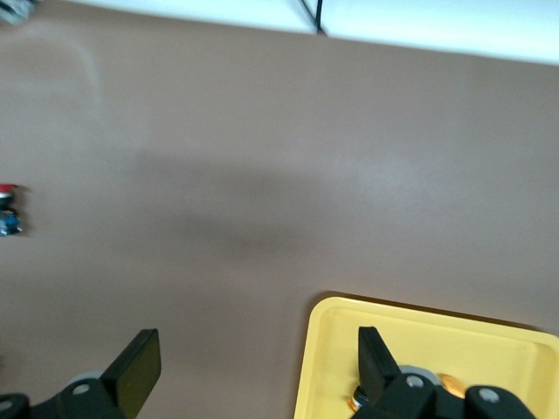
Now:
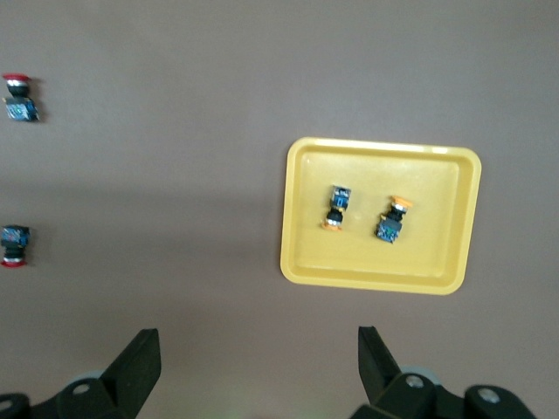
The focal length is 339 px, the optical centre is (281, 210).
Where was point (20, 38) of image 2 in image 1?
[13, 143]
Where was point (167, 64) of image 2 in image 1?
[173, 185]
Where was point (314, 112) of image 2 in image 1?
[348, 260]
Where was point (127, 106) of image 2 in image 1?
[122, 228]
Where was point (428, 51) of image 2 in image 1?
[501, 199]
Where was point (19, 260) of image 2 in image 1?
out of view
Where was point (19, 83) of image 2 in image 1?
[3, 196]
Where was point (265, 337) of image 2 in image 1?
out of view
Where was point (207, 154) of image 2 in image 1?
[211, 296]
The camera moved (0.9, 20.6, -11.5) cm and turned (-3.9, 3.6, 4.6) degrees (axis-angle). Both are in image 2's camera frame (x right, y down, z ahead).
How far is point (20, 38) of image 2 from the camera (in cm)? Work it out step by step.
Same point in image 1: (13, 143)
Lens distortion: small
Without the rotation = (13, 143) rotated by (3.9, -3.6, -4.6) degrees = (-34, 139)
Shift in y = 139 − 38 = 101 px
Pixels from centre = 139 − 210 = -71 px
Depth = (focal length × move down − pixels from centre × move ahead) ÷ shift = (339 × 20.6 − (-71) × (-11.5)) ÷ 101 = (6983.4 − 816.5) ÷ 101 = 6166.9 ÷ 101 = 61.1 cm
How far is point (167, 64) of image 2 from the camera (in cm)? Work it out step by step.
Same point in image 1: (173, 185)
Lens distortion: small
Without the rotation = (173, 185) rotated by (3.9, -3.6, -4.6) degrees = (146, 171)
Shift in y = 171 − 64 = 107 px
Pixels from centre = 171 − 210 = -39 px
Depth = (focal length × move down − pixels from centre × move ahead) ÷ shift = (339 × 20.6 − (-39) × (-11.5)) ÷ 107 = (6983.4 − 448.5) ÷ 107 = 6534.9 ÷ 107 = 61.1 cm
